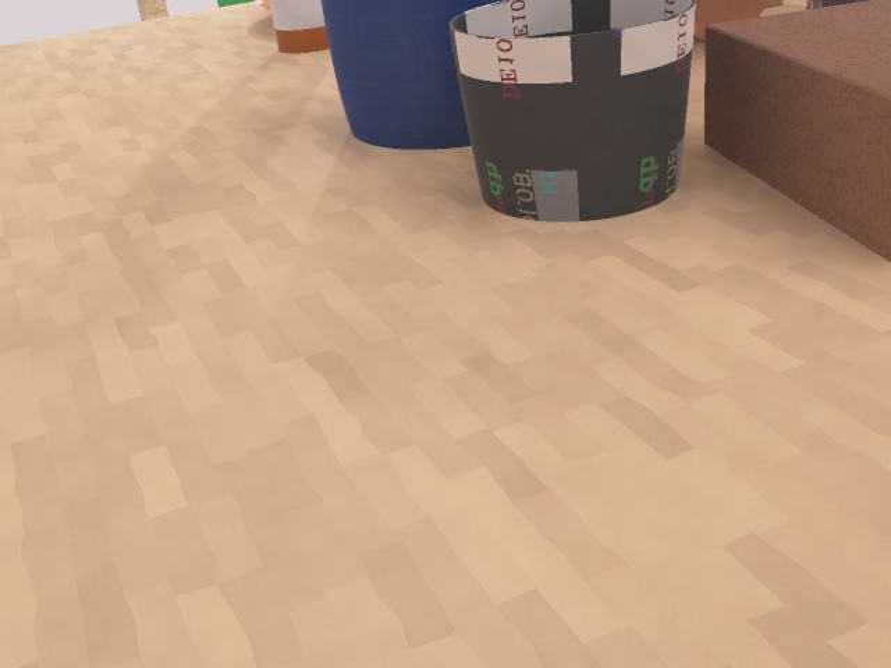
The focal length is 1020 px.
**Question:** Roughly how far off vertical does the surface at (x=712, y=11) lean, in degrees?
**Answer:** 0

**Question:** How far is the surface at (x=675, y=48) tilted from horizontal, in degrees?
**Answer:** 86

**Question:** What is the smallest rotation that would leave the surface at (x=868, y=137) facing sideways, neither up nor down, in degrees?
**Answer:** 0

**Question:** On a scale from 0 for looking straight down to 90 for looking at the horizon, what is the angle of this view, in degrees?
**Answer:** 63

